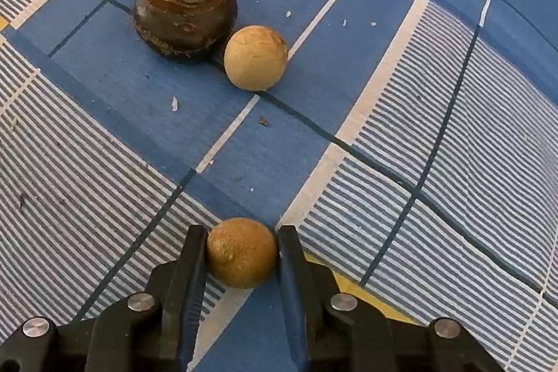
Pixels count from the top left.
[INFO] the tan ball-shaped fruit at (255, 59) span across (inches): 1.0
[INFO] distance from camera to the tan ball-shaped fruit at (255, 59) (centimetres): 12.8
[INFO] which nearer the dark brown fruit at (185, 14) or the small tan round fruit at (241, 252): small tan round fruit
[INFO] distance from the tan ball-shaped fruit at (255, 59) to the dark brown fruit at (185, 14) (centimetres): 3.5
